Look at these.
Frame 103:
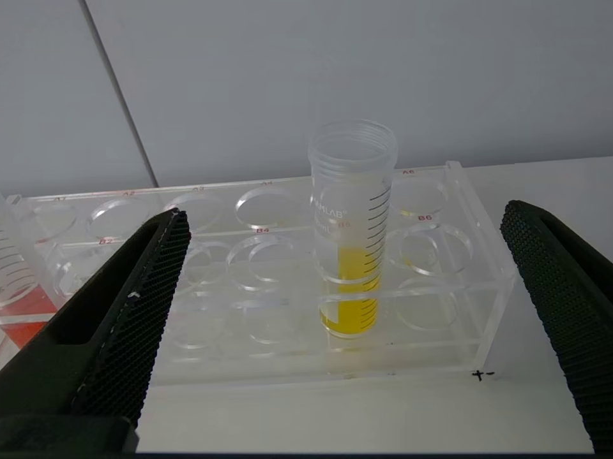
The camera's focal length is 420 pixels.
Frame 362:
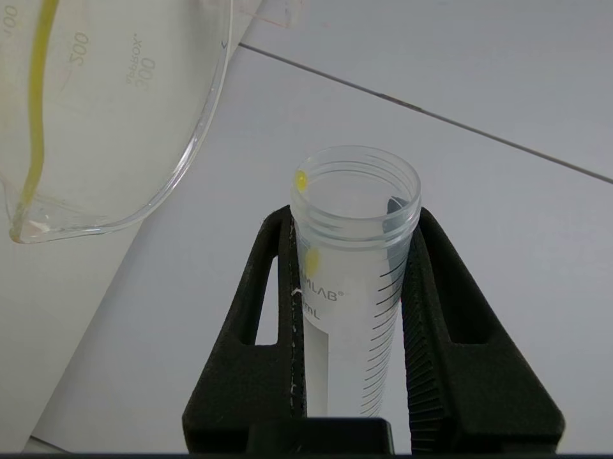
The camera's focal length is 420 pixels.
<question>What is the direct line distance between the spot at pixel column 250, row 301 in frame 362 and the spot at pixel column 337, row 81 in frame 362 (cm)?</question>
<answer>about 34.7 centimeters</answer>
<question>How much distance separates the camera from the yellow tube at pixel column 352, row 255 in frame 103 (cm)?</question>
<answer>about 15.5 centimeters</answer>
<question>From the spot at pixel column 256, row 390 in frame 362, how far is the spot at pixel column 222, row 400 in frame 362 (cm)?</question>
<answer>about 0.8 centimeters</answer>
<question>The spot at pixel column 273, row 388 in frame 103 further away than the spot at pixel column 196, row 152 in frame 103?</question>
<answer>no</answer>
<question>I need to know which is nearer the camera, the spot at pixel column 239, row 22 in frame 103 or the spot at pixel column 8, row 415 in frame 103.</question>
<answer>the spot at pixel column 8, row 415 in frame 103</answer>
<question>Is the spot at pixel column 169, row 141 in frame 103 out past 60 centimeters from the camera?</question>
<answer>no</answer>
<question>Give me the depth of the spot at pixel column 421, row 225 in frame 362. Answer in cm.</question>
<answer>about 15.9 centimeters</answer>
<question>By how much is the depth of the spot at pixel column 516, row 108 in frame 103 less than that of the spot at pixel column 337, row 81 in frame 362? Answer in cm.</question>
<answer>10.6 centimeters</answer>
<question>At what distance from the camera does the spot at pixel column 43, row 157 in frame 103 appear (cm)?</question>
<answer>about 33.4 centimeters</answer>
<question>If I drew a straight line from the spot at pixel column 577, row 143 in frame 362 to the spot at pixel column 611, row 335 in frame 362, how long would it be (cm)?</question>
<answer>about 18.5 centimeters</answer>
